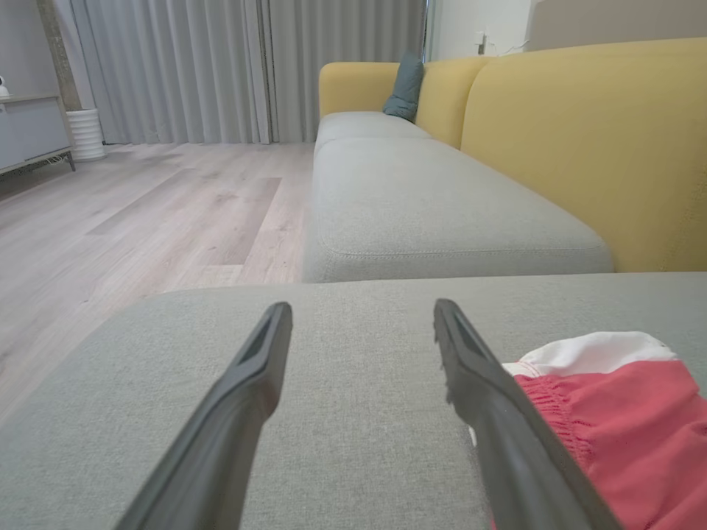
farther of pixel (666,53) and pixel (246,191)	pixel (246,191)
farther of pixel (13,57) and pixel (688,422)	pixel (13,57)
farther of pixel (77,278) and pixel (32,192)	pixel (32,192)
pixel (167,347) camera depth	13 inches
pixel (167,347) → pixel (32,192) length	99 inches
dist pixel (246,191) to pixel (13,57)	77 inches
